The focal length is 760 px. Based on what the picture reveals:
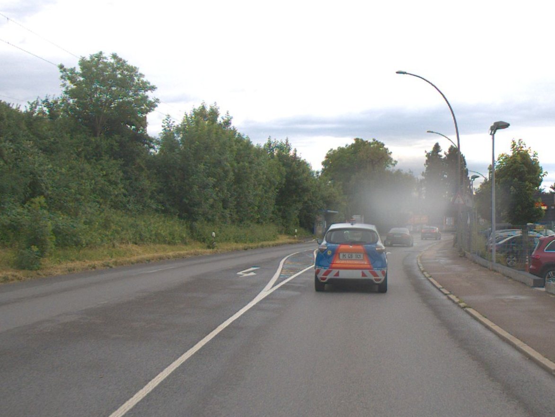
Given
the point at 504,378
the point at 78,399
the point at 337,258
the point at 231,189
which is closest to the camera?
the point at 78,399

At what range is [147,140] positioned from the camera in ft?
127

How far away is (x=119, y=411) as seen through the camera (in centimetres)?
617

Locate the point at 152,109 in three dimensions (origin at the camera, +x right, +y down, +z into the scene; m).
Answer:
(-6.09, -4.62, 38.15)

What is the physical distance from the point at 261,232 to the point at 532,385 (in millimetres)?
50235

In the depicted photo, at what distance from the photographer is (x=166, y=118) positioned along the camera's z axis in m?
44.6

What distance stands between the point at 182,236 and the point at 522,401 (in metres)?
34.9

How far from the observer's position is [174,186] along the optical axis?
43.3m

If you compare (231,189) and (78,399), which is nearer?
(78,399)

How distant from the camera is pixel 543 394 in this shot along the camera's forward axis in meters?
6.74

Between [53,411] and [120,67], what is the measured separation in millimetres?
33370

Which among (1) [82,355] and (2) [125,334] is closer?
(1) [82,355]

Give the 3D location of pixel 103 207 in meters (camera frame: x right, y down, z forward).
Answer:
(-7.62, -0.03, 34.43)

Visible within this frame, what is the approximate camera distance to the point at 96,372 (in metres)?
7.77

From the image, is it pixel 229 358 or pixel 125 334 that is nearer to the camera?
pixel 229 358

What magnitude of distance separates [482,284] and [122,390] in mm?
13825

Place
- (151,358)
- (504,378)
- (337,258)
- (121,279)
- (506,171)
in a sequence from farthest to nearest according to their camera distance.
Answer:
(506,171) → (121,279) → (337,258) → (151,358) → (504,378)

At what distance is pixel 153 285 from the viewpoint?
18248mm

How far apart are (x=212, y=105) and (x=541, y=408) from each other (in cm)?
5434

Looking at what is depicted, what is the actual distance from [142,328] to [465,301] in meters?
6.84

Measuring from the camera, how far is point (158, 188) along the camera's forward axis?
42.2 m

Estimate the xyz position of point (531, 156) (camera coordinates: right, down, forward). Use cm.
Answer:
(1182, -232, 3473)

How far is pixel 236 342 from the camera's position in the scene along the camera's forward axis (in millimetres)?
9809
